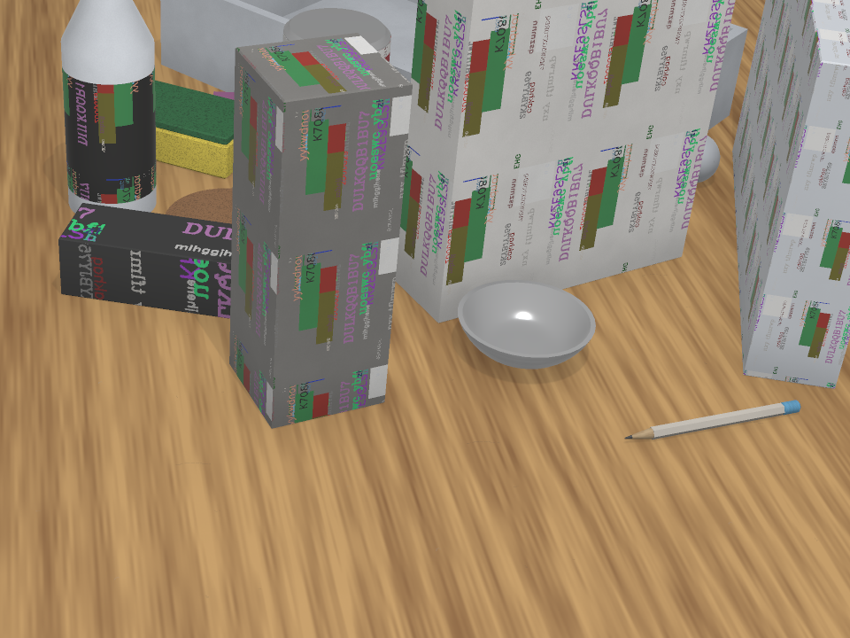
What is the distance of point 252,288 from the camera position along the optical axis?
2.753 ft

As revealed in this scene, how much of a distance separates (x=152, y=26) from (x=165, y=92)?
0.653 feet

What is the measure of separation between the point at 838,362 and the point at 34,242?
0.513 meters

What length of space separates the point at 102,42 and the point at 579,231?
32.3cm

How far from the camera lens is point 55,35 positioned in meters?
1.264

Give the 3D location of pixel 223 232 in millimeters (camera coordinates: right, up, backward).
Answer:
(-124, 53, -949)

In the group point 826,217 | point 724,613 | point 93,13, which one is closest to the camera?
point 724,613

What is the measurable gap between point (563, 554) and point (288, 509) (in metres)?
0.145

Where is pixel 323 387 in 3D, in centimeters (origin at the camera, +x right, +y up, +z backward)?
(-5.7, -3.8, -85.7)

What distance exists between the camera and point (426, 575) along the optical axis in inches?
30.31

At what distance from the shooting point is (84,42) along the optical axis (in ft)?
3.146

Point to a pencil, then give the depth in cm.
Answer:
[718, 420], 88.9 cm

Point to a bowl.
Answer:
(526,322)

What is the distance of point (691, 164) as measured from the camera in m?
1.007

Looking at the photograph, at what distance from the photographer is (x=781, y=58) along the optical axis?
98.7 centimetres

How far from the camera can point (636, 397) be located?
91.1 cm

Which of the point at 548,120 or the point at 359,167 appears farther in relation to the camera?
the point at 548,120

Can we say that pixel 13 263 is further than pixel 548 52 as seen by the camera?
Yes

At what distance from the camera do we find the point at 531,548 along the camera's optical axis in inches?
31.24
